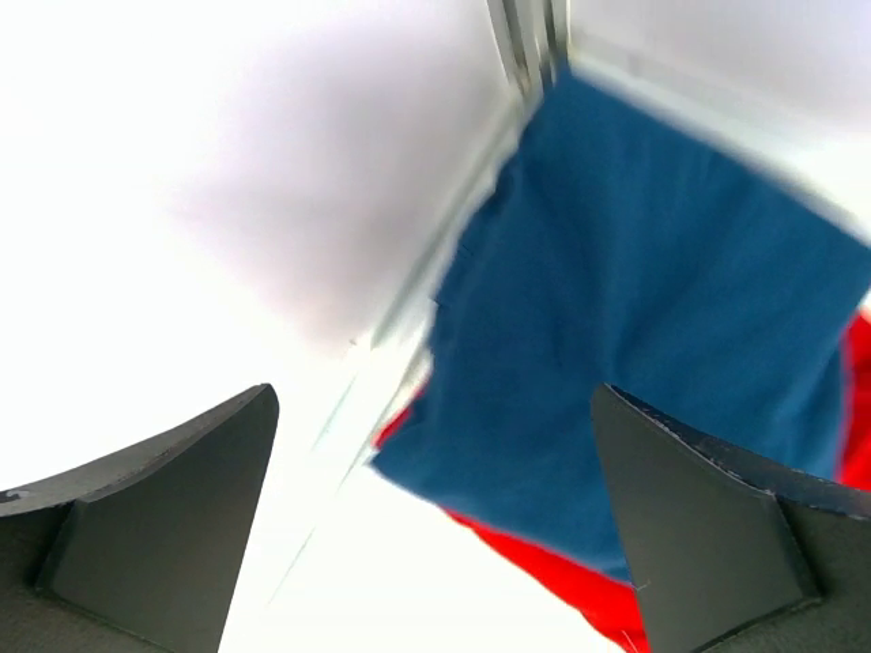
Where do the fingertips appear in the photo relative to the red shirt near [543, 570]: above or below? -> above
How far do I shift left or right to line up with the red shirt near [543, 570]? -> right 6.0 centimeters
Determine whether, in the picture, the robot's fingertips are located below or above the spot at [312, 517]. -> above
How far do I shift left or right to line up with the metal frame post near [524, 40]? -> right 5.9 centimeters
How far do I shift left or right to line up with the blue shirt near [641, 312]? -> right 8.8 centimeters
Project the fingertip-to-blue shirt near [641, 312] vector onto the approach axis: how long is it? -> 5.7 centimeters
